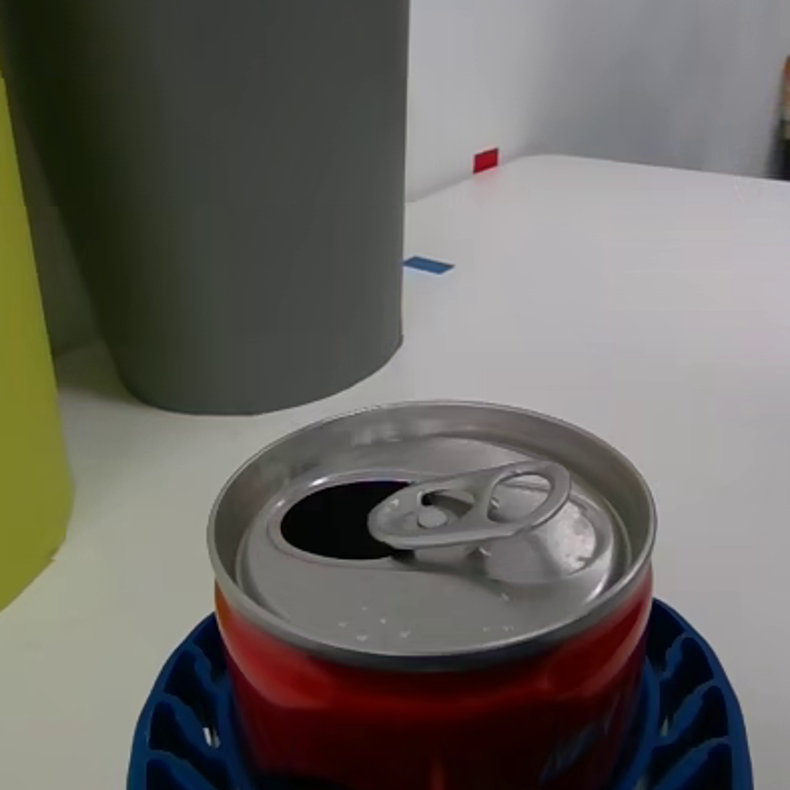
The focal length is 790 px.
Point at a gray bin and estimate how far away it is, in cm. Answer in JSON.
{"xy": [219, 115], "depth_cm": 31.2}
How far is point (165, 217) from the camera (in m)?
0.332
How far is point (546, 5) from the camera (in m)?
0.819
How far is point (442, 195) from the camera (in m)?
0.705
